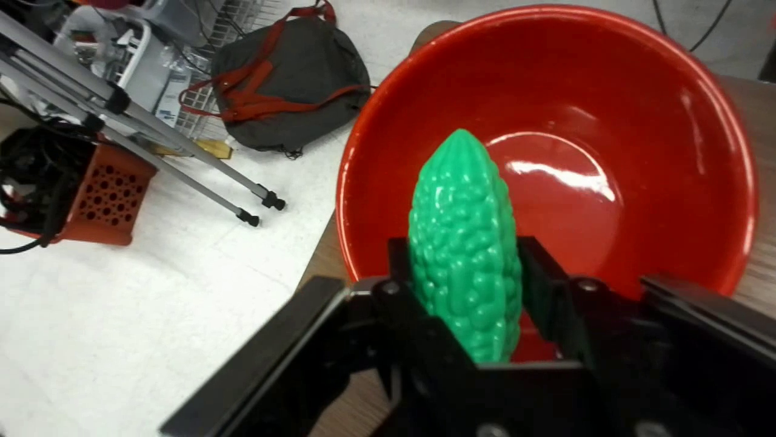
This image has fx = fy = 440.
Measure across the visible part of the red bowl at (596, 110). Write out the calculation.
Physical size: about 16.0 cm
Edges: (351, 134), (751, 162)
Apparent size = sqrt((751 - 351)^2 + (162 - 134)^2) = 401 px
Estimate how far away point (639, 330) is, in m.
0.10
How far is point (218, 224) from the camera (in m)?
1.19
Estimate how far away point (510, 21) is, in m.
0.21
